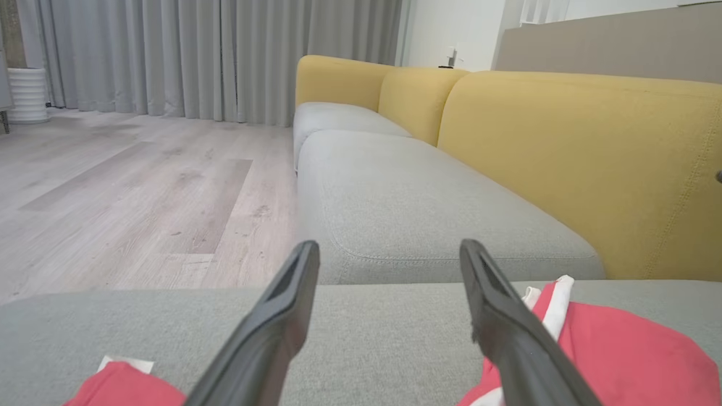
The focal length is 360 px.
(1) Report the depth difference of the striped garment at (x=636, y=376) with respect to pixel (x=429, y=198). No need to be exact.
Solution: About -0.51 m
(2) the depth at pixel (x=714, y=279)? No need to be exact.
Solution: About 0.63 m
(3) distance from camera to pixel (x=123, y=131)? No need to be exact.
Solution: About 2.60 m
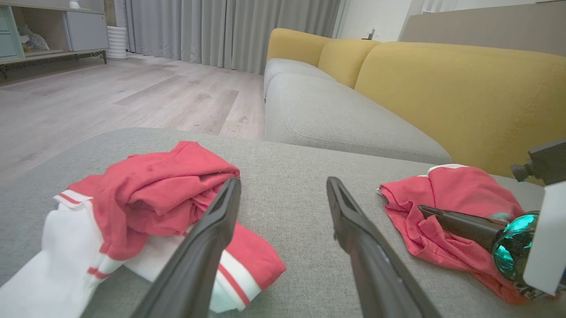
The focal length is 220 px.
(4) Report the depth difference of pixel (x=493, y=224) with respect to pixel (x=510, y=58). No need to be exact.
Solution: About -0.41 m
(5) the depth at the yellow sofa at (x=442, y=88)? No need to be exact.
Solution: About 0.79 m
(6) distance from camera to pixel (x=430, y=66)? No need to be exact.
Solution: About 0.87 m
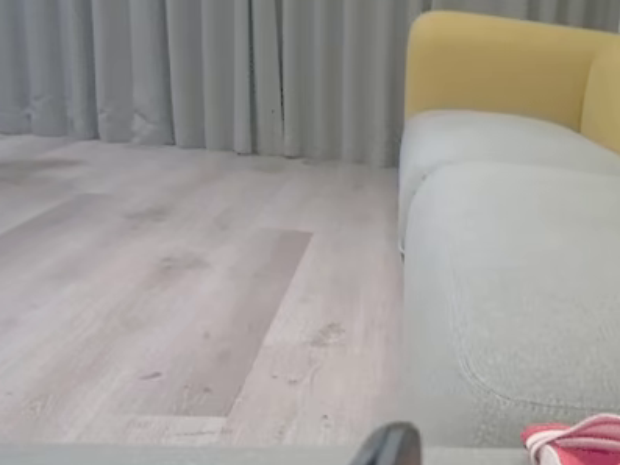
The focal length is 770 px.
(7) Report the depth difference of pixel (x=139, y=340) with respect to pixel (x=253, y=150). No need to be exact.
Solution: About -2.21 m
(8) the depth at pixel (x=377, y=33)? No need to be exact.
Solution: About 3.58 m
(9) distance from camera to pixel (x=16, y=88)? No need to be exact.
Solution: About 3.76 m
